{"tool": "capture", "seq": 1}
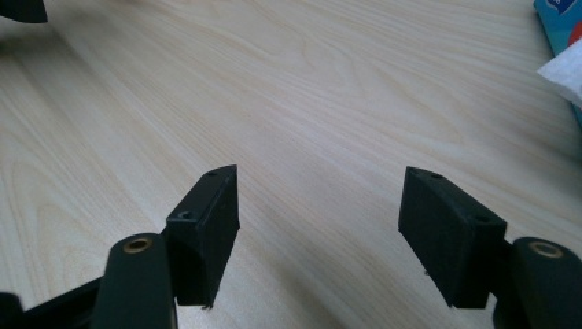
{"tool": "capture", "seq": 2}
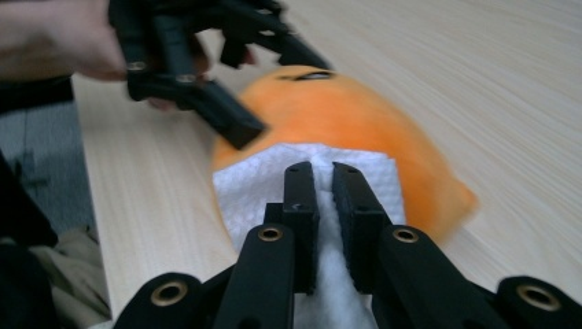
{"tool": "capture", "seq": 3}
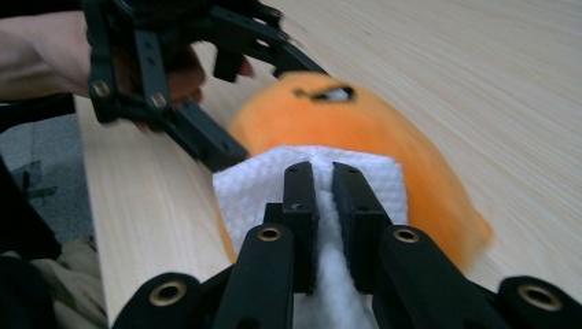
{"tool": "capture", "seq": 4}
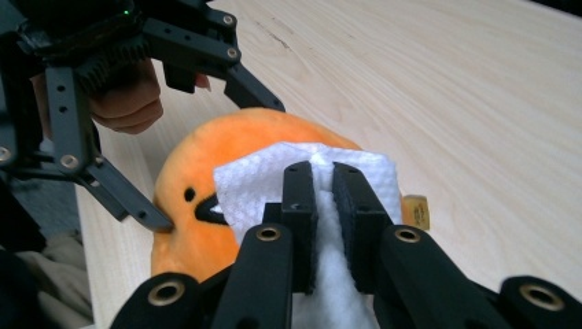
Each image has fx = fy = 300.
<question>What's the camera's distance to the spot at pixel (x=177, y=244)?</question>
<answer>approximately 12cm</answer>
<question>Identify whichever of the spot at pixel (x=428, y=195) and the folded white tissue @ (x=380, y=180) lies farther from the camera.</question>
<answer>the spot at pixel (x=428, y=195)</answer>
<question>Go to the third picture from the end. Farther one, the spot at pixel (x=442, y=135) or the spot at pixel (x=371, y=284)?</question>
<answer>the spot at pixel (x=442, y=135)</answer>
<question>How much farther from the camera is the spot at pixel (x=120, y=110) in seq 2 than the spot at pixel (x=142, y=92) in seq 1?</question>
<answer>10cm</answer>
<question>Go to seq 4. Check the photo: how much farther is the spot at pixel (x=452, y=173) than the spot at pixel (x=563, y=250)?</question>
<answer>approximately 4cm</answer>
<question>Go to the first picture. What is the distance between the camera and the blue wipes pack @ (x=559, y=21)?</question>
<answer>approximately 16cm</answer>
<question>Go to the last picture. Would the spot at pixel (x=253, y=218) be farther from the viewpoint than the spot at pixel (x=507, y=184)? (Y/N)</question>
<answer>N</answer>
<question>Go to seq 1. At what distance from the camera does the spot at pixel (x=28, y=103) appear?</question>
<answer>approximately 20cm</answer>
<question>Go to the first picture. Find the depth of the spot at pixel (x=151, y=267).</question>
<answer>approximately 6cm</answer>
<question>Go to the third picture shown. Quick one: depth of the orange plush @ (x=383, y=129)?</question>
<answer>approximately 12cm</answer>
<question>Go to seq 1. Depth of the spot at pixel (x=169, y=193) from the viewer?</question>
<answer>approximately 15cm</answer>
